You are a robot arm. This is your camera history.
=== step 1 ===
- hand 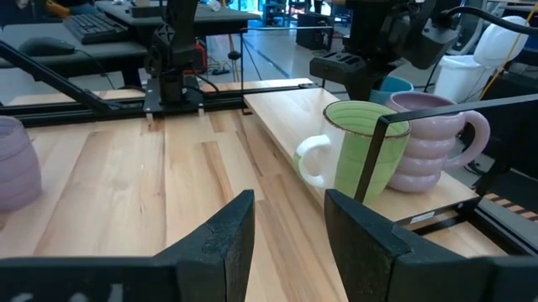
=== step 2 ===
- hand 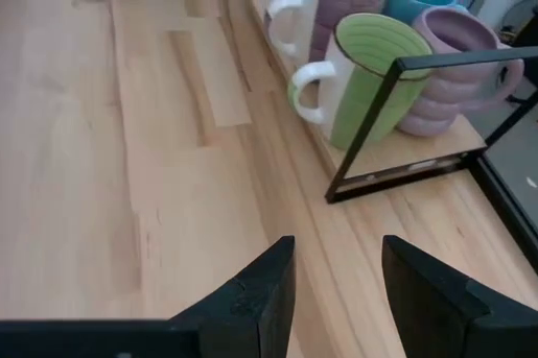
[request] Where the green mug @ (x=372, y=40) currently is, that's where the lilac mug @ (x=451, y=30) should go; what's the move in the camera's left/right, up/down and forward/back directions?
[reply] 8.4 centimeters to the left / 2.6 centimeters down / 3.4 centimeters back
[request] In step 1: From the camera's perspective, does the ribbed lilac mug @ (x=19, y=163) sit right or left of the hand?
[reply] left
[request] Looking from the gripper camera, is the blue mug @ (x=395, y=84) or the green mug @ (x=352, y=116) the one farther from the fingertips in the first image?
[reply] the blue mug
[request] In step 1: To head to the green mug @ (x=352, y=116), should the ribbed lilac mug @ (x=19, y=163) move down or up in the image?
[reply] up
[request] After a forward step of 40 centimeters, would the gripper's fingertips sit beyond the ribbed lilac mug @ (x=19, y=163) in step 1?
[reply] yes
